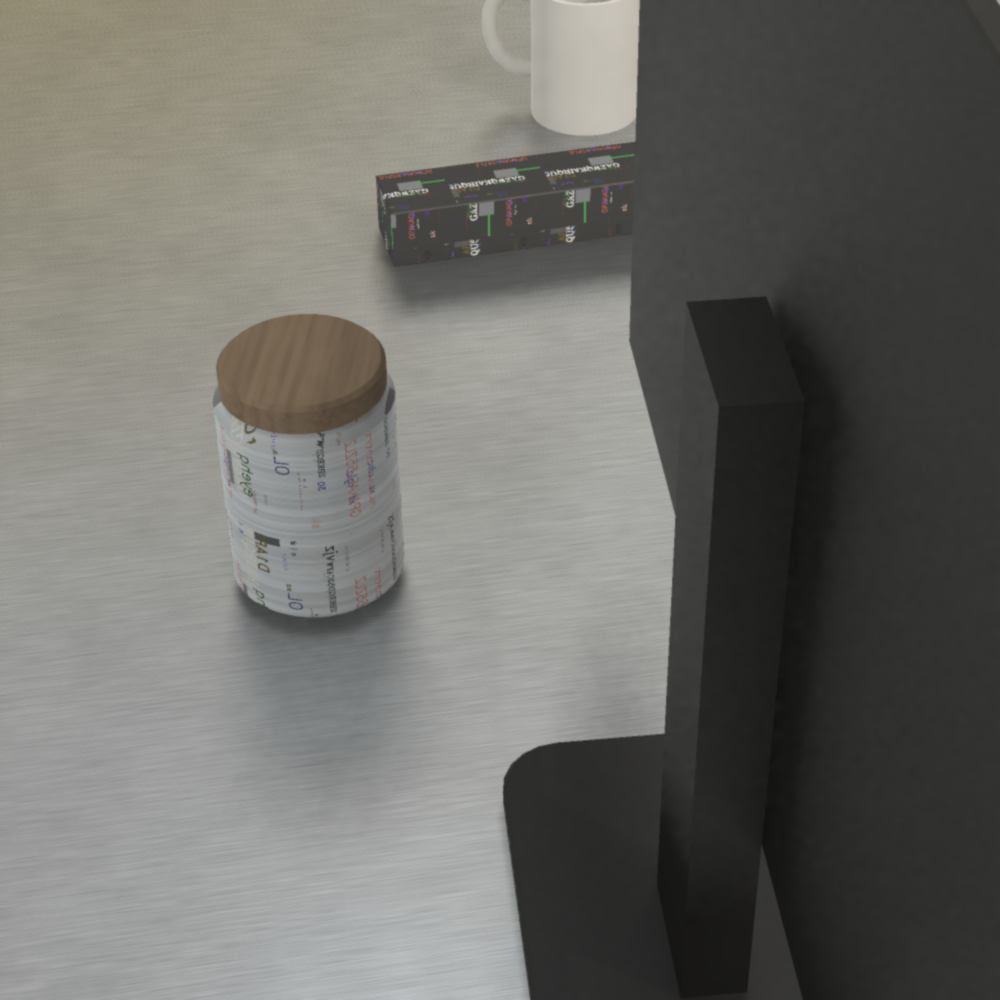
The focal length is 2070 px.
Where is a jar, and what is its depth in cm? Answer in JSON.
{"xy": [310, 464], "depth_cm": 88.0}
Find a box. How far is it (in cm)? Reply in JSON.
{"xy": [507, 204], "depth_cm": 116.4}
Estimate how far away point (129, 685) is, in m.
0.909
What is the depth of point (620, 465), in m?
1.027
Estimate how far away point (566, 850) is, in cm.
81.8
